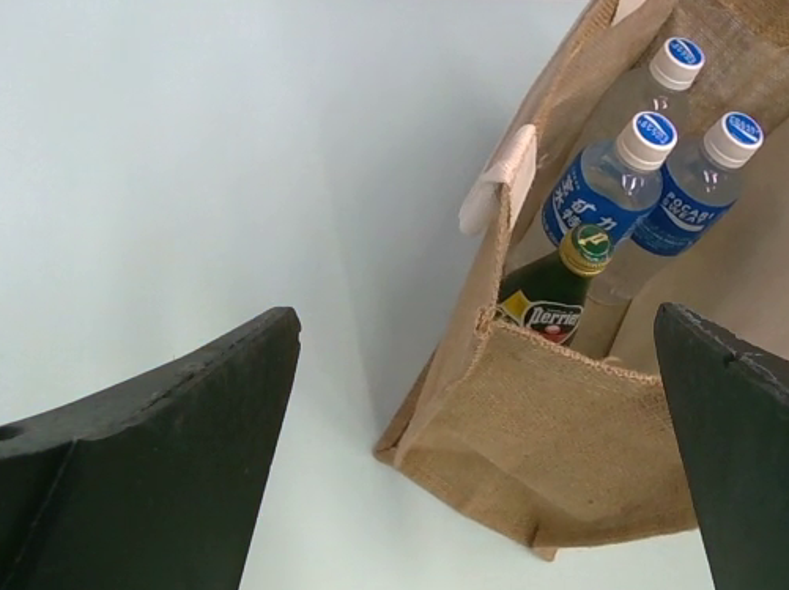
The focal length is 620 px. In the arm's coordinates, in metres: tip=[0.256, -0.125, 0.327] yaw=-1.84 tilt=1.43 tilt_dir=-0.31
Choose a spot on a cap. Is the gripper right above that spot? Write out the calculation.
Cap: pixel (677, 62)
Going straight down, the gripper lands at: (362, 510)
Gap right in the image ≈ 0.163 m
Gap up in the image ≈ 0.246 m
Image right, in the arm's axes = (cos(yaw), sin(yaw)) = (cos(-1.84), sin(-1.84)) = (-0.266, -0.964)
Image up, in the arm's axes = (-sin(yaw), cos(yaw)) = (0.964, -0.266)
Move = gap right * image right + gap up * image up = 0.163 * (-0.266, -0.964) + 0.246 * (0.964, -0.266) = (0.194, -0.223) m
Goal = tip + move = (0.256, -0.125) + (0.194, -0.223) = (0.450, -0.348) m
Length of the move = sqrt(0.194^2 + (-0.223)^2) = 0.296 m
Lined up (within 0.02 m)? 0.296 >= 0.02, so no
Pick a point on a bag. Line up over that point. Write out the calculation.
Bag: pixel (542, 439)
Going straight down, the gripper lands at: (362, 510)
Gap right in the image ≈ 0.072 m
Gap up in the image ≈ 0.011 m
Image right, in the arm's axes = (cos(yaw), sin(yaw)) = (cos(-1.84), sin(-1.84)) = (-0.266, -0.964)
Image up, in the arm's axes = (-sin(yaw), cos(yaw)) = (0.964, -0.266)
Move = gap right * image right + gap up * image up = 0.072 * (-0.266, -0.964) + 0.011 * (0.964, -0.266) = (-0.009, -0.072) m
Goal = tip + move = (0.256, -0.125) + (-0.009, -0.072) = (0.247, -0.197) m
Length of the move = sqrt((-0.009)^2 + (-0.072)^2) = 0.073 m
Lined up before moving (within 0.02 m)? 0.073 >= 0.02, so no
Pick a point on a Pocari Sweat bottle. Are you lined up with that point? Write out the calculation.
Pocari Sweat bottle: pixel (703, 167)
Going straight down, the gripper lands at: (362, 510)
Gap right in the image ≈ 0.188 m
Gap up in the image ≈ 0.188 m
Image right, in the arm's axes = (cos(yaw), sin(yaw)) = (cos(-1.84), sin(-1.84)) = (-0.266, -0.964)
Image up, in the arm's axes = (-sin(yaw), cos(yaw)) = (0.964, -0.266)
Move = gap right * image right + gap up * image up = 0.188 * (-0.266, -0.964) + 0.188 * (0.964, -0.266) = (0.131, -0.231) m
Goal = tip + move = (0.256, -0.125) + (0.131, -0.231) = (0.387, -0.356) m
Length of the move = sqrt(0.131^2 + (-0.231)^2) = 0.266 m
Lined up (within 0.02 m)? 0.266 >= 0.02, so no
